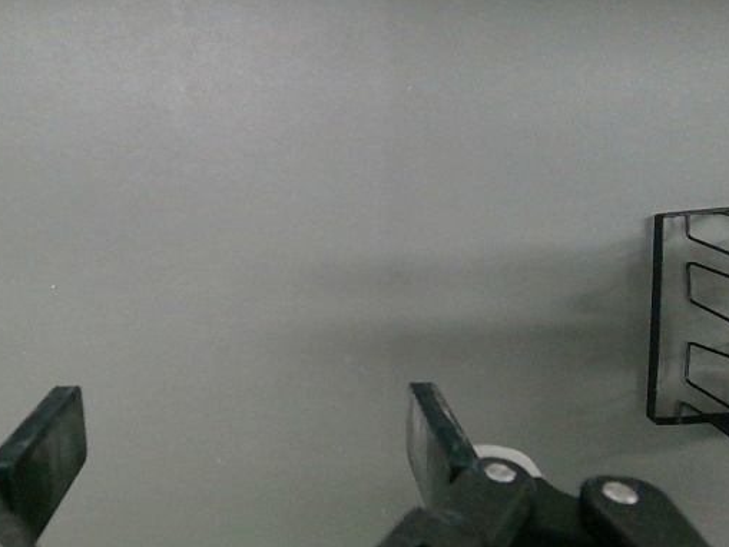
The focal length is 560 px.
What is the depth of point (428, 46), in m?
0.550
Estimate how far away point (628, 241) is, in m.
0.571
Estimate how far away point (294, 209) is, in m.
0.577
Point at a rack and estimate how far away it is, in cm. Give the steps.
Position in the image: (693, 320)
Opposite edges: (691, 211), (691, 423)
Size in the image = 423 - 211 = 212 px
Actual size ≈ 22.9 cm
Depth = focal length · actual size / size in the image = 560 · 22.9 / 212 = 60.5 cm
